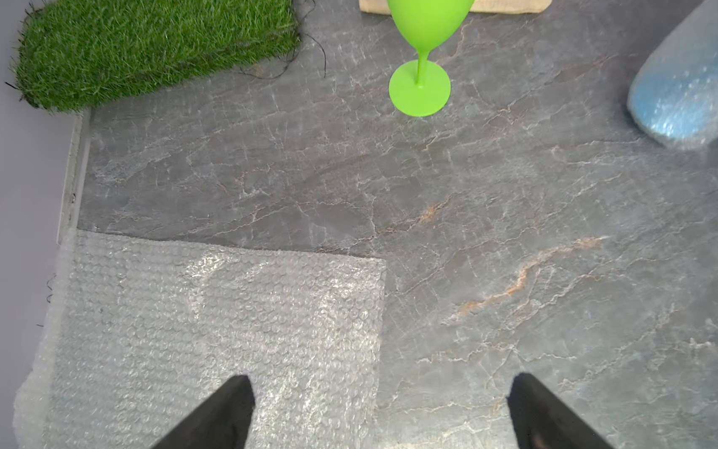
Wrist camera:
The camera depth at the spot at (593, 133) is 0.306 m.
From the camera's viewpoint, the closer of the spot at (580, 368) and the spot at (655, 27) is the spot at (580, 368).
From the lens, the spot at (600, 305) is about 0.265 m away.
The Euclidean distance from the spot at (704, 281) to the spot at (364, 296) measures 0.336 m.
From where the picture was taken, the spot at (559, 110) is about 0.318 m away.
The distance between the lens and the spot at (704, 281) is 0.258 m.
In camera coordinates, the spot at (364, 296) has a depth of 0.292 m.
The actual distance between the spot at (593, 133) and the spot at (600, 305) is close to 0.177 m.
